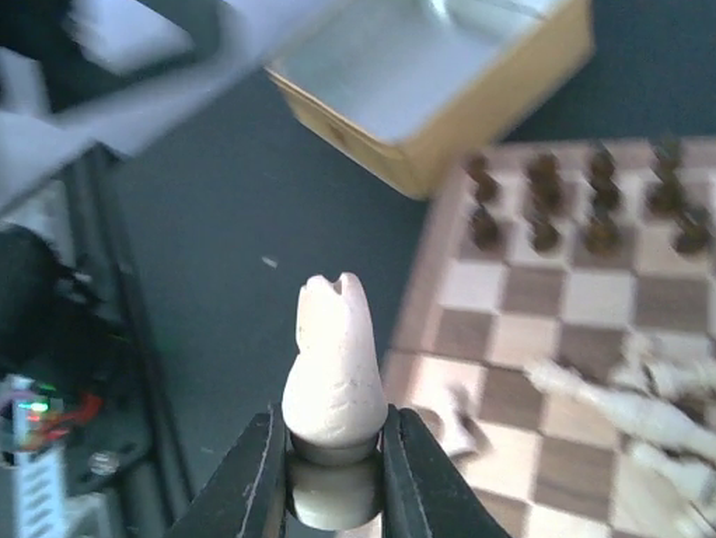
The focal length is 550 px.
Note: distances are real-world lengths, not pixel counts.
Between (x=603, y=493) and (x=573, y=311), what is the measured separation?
83 millimetres

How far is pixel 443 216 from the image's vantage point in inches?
13.30

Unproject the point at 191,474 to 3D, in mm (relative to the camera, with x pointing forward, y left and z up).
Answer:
(338, 104, -128)

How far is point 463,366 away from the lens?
0.283 m

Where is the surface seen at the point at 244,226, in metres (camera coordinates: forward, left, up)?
(0.439, 0.092, 0.035)

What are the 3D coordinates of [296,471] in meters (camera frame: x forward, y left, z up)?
(0.083, 0.009, -0.030)

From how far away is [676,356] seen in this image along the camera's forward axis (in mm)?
250

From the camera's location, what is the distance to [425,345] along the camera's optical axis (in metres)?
0.297

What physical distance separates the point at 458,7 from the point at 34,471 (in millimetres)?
510

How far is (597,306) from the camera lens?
0.275 m

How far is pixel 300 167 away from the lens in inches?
17.74

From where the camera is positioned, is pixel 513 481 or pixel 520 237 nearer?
pixel 513 481

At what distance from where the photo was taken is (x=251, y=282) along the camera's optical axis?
404 millimetres

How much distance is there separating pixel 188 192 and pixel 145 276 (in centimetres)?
9.0

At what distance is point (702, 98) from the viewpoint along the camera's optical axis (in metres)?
0.341

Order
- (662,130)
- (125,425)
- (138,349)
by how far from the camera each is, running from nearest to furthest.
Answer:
(662,130) → (125,425) → (138,349)

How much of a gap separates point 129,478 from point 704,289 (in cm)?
34.5

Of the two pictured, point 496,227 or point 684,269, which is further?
point 496,227

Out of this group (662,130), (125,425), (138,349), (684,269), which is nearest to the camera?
(684,269)

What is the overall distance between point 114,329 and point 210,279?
8.1cm

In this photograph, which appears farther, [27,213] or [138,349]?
[27,213]

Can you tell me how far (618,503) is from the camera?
0.756 ft

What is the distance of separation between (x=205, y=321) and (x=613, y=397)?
274 millimetres
